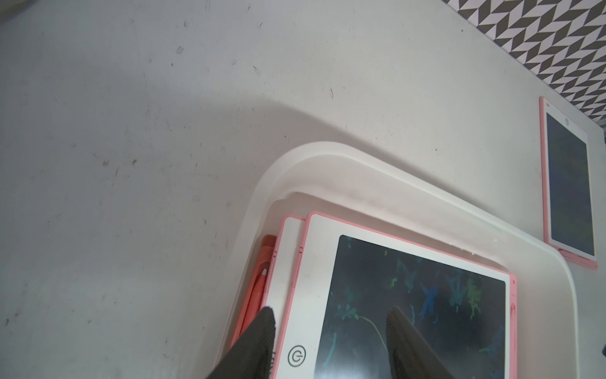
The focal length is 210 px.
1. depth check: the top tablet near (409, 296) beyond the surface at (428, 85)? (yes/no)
No
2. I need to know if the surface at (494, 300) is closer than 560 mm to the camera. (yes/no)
Yes
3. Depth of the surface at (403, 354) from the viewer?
Roughly 7.2 cm.
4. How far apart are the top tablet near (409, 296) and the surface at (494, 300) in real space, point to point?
Somewhere around 12.0 cm.
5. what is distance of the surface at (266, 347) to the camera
I'd estimate 7.8 cm.
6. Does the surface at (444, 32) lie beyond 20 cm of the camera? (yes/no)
Yes
